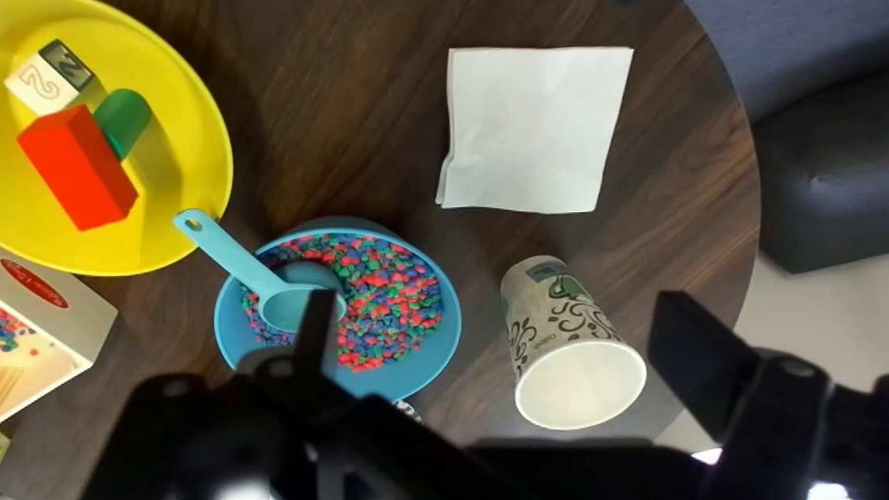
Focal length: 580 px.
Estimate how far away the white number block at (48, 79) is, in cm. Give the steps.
Real size ≈ 4.0 cm
Edge pixels: (25, 103), (73, 55)
Size in pixels = √((73 − 25)² + (103 − 55)²) = 68 px
Distance = focal length × real size ÷ size in pixels = 580 × 4.0 ÷ 68 = 34.1 cm
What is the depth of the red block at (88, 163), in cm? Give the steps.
Real size ≈ 3.8 cm
Edge pixels: (50, 188), (112, 148)
Size in pixels = √((112 − 50)² + (188 − 148)²) = 74 px
Distance = focal length × real size ÷ size in pixels = 580 × 3.8 ÷ 74 = 29.8 cm
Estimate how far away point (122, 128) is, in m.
0.345
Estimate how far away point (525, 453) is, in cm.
9.4
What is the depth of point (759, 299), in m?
1.191
